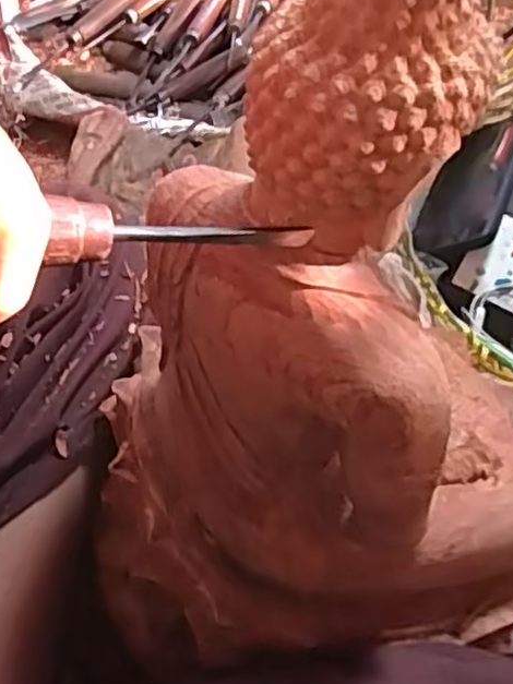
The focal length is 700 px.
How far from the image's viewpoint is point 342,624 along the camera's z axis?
0.339 metres

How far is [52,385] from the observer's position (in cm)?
40.4

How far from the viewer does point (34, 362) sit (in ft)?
1.321

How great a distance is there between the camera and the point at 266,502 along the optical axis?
0.300 meters

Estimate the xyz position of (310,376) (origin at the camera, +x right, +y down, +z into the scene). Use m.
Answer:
(0.015, 0.010, 0.225)

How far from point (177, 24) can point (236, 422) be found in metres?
0.526

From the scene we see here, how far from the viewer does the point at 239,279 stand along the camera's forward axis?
22.9cm

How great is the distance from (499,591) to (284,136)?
0.252 meters

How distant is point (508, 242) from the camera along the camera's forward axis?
572 mm

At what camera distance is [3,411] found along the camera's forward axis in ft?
1.307

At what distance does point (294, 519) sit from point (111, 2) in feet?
1.895

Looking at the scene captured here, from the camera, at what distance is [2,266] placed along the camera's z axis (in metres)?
0.140

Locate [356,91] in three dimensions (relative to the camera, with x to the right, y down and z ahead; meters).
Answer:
(0.025, -0.064, 0.177)

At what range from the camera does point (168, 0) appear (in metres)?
0.691

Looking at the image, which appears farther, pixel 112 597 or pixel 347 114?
pixel 112 597

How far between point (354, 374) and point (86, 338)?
24.1 cm

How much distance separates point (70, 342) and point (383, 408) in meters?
0.244

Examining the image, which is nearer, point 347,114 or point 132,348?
point 347,114

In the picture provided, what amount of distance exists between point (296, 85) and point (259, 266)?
6.2 cm

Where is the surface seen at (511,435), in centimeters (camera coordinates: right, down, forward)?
(11.6, 4.0, 35.9)
